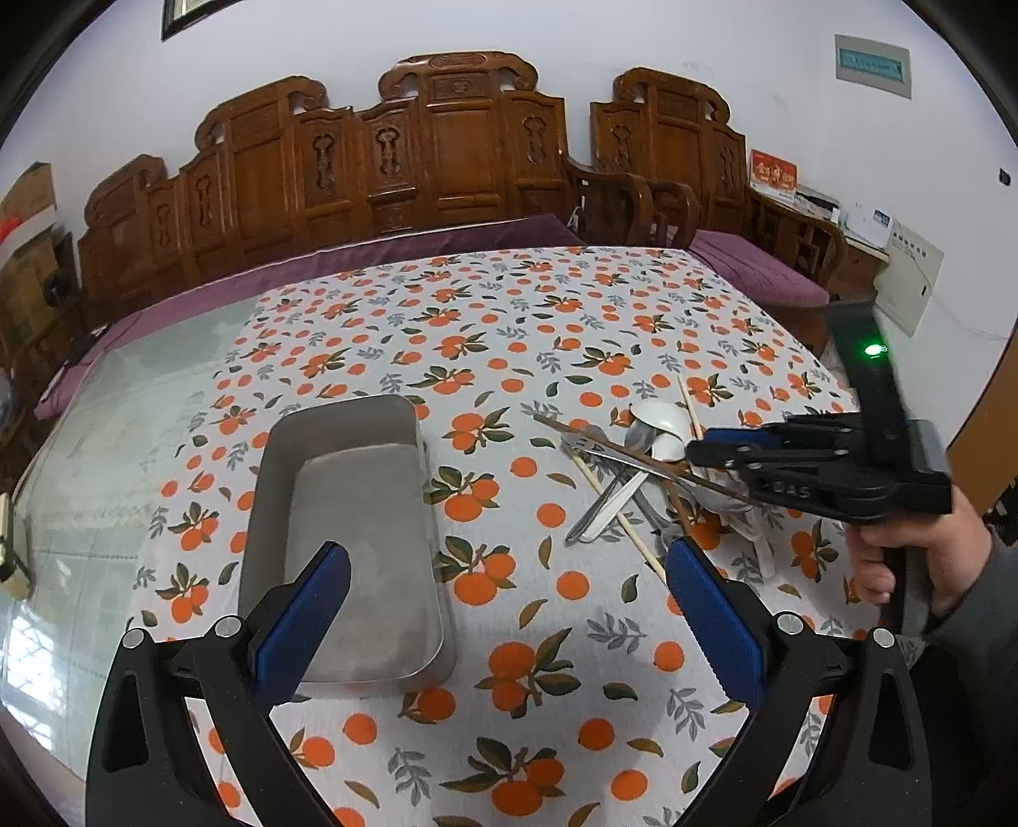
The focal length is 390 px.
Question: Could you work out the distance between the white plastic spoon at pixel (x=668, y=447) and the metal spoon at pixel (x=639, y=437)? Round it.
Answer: ~3 cm

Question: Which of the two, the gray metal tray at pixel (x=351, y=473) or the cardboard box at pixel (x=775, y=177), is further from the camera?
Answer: The cardboard box

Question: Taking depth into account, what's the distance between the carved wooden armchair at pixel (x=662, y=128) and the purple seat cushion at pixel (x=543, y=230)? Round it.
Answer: ~69 cm

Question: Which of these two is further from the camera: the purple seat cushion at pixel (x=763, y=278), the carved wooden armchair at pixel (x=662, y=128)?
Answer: The carved wooden armchair

